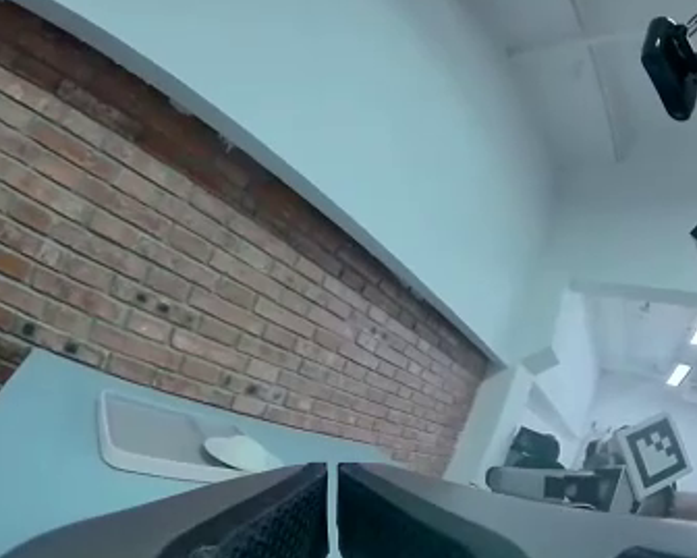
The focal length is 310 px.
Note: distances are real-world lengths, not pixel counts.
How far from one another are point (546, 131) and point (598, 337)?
366.6 centimetres

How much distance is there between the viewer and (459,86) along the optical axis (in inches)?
51.13

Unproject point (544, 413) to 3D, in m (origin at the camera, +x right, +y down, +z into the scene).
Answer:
(2.213, 1.450, 3.015)

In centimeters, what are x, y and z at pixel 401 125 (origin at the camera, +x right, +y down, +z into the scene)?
(18.9, -54.2, 105.8)

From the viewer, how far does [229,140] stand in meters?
0.811

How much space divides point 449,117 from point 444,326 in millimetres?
984

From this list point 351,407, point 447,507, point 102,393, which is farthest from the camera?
point 351,407

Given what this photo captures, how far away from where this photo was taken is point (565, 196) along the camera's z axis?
2180 millimetres

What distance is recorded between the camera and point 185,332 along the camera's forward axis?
29.94 inches

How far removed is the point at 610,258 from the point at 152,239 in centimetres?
247.4

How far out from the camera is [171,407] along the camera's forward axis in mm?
589

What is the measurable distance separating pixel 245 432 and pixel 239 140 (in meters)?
0.767

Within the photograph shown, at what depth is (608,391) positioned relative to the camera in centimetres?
487.5

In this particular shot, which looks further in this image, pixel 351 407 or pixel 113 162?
pixel 351 407

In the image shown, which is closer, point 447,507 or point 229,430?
point 447,507

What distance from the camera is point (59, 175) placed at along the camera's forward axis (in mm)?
540

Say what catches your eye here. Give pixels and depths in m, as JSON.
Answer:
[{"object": "tray", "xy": [156, 440], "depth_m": 0.416}]

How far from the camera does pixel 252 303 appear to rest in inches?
34.89
